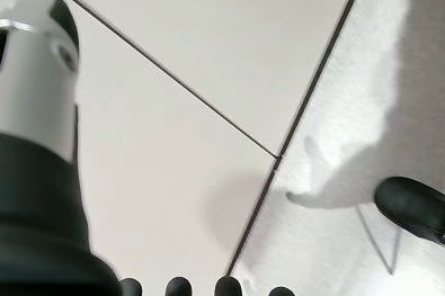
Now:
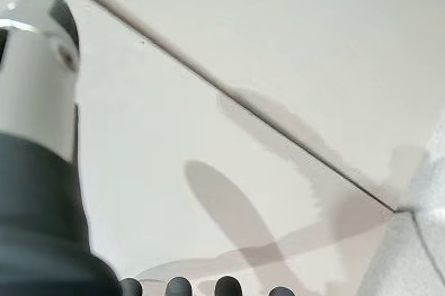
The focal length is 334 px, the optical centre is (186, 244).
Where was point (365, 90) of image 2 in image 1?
[224, 25]
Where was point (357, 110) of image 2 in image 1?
[219, 45]
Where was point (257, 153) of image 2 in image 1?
[105, 64]
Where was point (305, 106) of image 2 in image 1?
[155, 26]
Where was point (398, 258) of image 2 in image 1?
[292, 209]
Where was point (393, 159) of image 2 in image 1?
[272, 107]
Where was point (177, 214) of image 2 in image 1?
hidden
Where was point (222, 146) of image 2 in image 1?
hidden
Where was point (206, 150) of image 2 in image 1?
hidden
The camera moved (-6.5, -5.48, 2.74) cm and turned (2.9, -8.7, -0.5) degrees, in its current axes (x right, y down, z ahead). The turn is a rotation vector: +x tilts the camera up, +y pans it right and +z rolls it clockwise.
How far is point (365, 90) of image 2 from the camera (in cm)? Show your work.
In image 1: (224, 25)
Lens distortion: small
With the camera's turn undone = (224, 25) rotated by (-2.9, 8.7, 0.5) degrees = (276, 43)
Shift in x = 276 − 365 = -89 px
Pixels from centre = 276 − 186 = 90 px
Depth = (focal length × move right − pixels from centre × move ahead) ÷ shift = (334 × (-6.5) − 90 × 2.74) ÷ (-89) = (-2171 − 246.6) ÷ (-89) = -2417.6 ÷ (-89) = 27.2 cm
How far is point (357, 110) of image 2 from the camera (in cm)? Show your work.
In image 1: (219, 45)
Lens distortion: small
With the camera's turn undone = (219, 45) rotated by (-2.9, 8.7, 0.5) degrees = (271, 63)
Shift in x = 271 − 357 = -86 px
Pixels from centre = 271 − 186 = 85 px
Depth = (focal length × move right − pixels from centre × move ahead) ÷ shift = (334 × (-6.5) − 85 × 2.74) ÷ (-86) = (-2171 − 232.9) ÷ (-86) = -2403.9 ÷ (-86) = 28.0 cm
